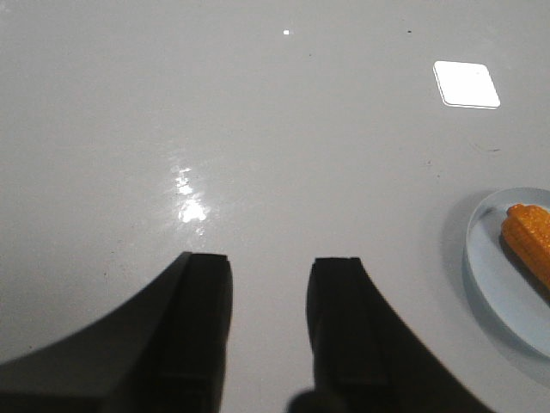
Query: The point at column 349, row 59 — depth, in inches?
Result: 22.4 inches
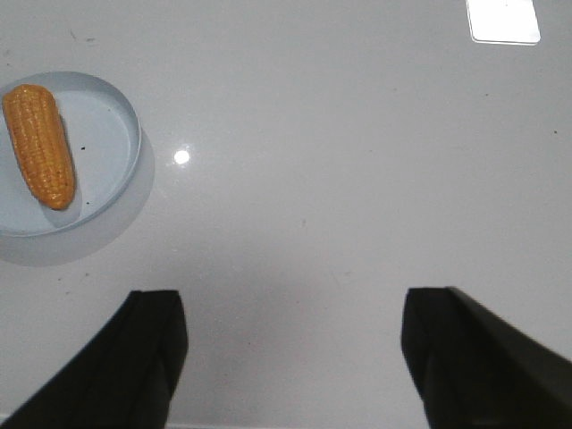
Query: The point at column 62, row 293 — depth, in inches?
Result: 15.1 inches
